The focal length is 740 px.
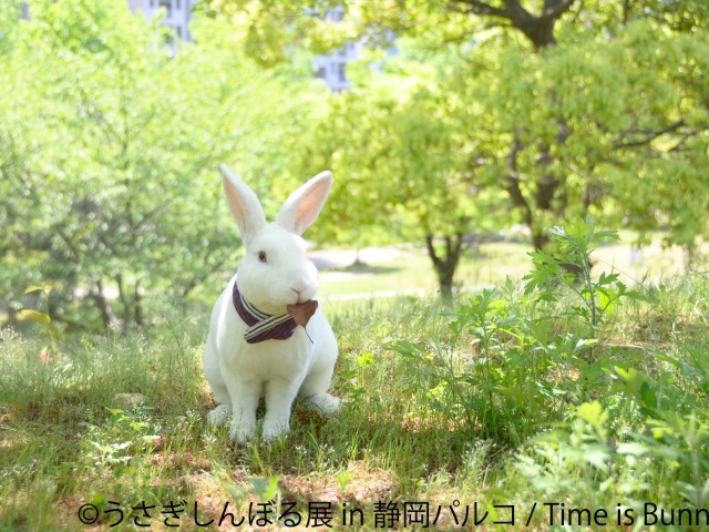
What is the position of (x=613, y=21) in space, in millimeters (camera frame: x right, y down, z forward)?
(3310, -3125, 9414)

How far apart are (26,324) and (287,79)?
34.2 ft

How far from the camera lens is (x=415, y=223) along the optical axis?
10256 mm

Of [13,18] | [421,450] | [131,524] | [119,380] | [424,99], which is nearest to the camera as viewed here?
[131,524]

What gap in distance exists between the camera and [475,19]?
9996 mm

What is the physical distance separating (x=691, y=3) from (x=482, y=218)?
153 inches

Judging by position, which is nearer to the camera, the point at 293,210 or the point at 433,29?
the point at 293,210

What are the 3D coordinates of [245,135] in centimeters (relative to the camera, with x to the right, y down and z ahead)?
(-161, -193, 1090)

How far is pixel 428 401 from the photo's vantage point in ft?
10.3

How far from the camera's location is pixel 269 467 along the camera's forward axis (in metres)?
2.59

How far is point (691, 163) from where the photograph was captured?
25.7 feet

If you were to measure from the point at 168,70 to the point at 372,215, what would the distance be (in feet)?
13.1

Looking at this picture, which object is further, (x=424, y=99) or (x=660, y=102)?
(x=424, y=99)

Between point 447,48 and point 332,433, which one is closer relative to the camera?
point 332,433

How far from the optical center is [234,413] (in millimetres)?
2917

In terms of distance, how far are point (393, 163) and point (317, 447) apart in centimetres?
624

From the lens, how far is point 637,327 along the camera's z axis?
3.96 meters

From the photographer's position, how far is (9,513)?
7.36 feet

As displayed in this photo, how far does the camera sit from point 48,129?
9.00 meters

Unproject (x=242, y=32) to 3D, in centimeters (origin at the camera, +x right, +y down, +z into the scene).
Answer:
(-144, -299, 944)

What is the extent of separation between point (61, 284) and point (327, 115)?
418 cm

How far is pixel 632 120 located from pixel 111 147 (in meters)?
6.41

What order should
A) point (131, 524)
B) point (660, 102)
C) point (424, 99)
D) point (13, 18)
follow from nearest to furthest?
point (131, 524) < point (660, 102) < point (424, 99) < point (13, 18)
